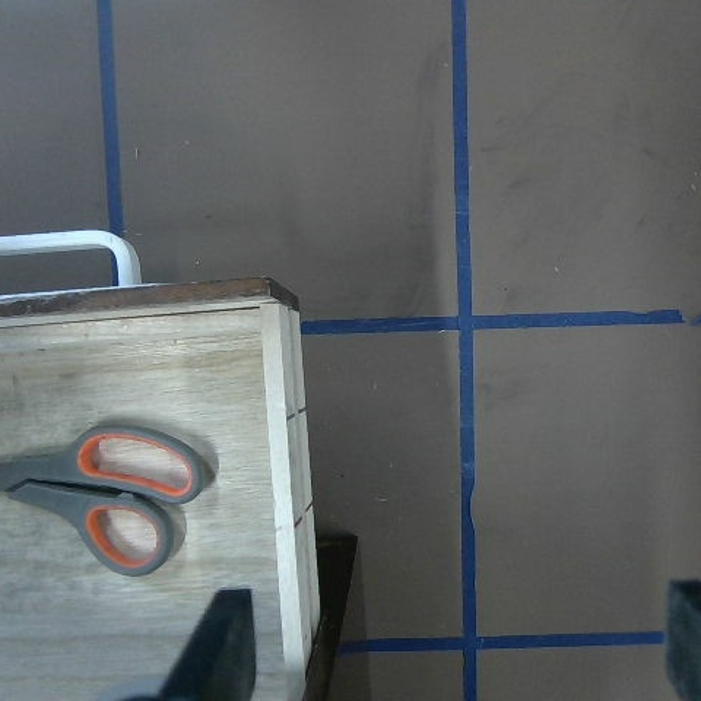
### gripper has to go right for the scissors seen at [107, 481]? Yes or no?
No.

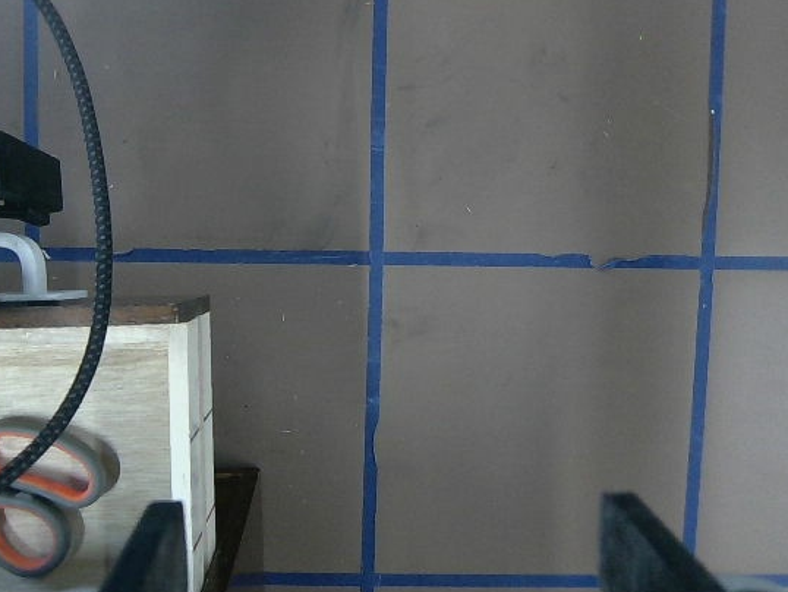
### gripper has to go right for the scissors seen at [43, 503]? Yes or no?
No.

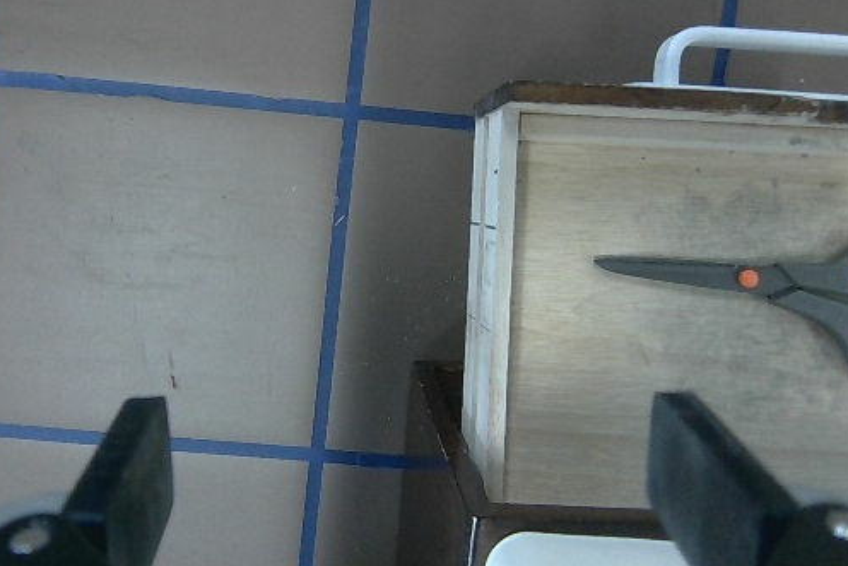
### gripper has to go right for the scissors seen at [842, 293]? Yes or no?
Yes.

